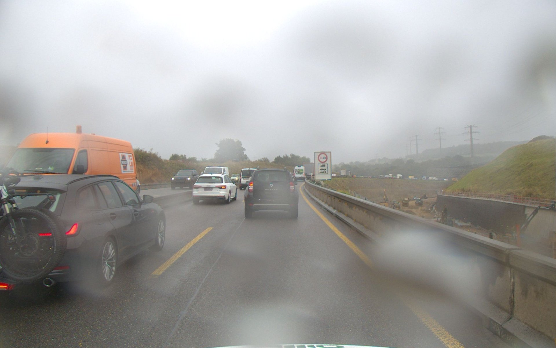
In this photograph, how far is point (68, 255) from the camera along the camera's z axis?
4877mm

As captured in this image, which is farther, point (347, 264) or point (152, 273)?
point (347, 264)

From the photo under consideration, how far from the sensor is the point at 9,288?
448cm

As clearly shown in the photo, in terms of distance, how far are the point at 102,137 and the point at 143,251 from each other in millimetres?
8574

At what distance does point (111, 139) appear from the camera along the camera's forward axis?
52.3 feet

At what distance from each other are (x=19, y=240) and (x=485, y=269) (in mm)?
4803

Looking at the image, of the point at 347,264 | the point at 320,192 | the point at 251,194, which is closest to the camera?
the point at 251,194

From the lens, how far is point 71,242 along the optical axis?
503 cm

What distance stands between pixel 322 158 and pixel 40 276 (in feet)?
98.7

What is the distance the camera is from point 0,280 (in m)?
4.49

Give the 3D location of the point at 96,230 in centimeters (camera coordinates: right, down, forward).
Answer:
(-227, 69, 570)

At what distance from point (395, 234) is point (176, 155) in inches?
586

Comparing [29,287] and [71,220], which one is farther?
[71,220]

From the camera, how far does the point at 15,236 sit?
460 centimetres

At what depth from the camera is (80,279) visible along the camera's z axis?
523 cm

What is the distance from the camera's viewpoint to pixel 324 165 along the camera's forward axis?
34.5 m

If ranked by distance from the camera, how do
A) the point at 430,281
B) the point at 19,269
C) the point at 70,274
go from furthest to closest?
the point at 430,281 → the point at 70,274 → the point at 19,269

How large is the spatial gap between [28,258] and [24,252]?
0.25 feet

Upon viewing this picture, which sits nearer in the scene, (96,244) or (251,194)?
(96,244)

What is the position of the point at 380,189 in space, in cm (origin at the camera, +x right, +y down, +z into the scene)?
(708, 127, 3390)

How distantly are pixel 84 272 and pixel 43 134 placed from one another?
59.7 inches

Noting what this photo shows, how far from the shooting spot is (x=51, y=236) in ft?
16.3

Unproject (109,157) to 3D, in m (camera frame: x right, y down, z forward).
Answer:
(-5.66, -0.41, 15.23)
